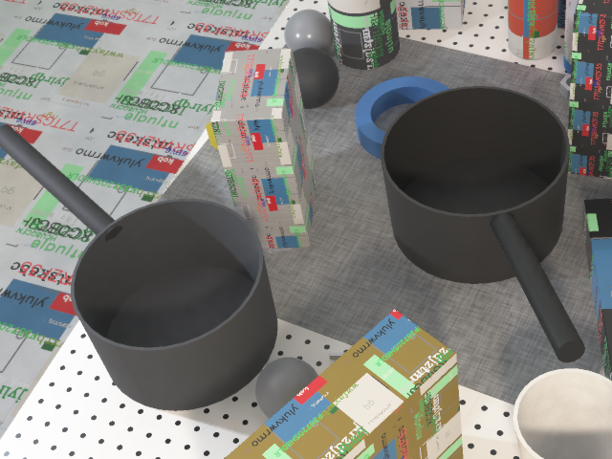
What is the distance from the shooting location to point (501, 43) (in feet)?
4.011

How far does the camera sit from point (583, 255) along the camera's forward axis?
100.2 centimetres

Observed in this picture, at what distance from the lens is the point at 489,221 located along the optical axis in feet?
3.052

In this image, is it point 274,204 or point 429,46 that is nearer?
point 274,204

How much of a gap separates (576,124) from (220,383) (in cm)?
41.3

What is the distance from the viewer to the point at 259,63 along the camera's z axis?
984 mm

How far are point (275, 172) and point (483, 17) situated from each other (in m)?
0.412

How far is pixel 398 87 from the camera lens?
1159mm

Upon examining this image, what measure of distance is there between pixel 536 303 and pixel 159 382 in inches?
12.70

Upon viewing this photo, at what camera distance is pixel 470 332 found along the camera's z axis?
96.2cm

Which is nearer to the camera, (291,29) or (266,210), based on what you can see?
(266,210)

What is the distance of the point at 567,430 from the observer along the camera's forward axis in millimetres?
833

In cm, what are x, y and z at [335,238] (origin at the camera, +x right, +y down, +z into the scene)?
(2.9, 0.9, 106.0)

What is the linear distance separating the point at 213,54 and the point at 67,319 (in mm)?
801

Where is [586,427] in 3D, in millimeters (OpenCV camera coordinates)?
(214, 151, 823)

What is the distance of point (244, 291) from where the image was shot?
1026mm

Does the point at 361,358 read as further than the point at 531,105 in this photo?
No
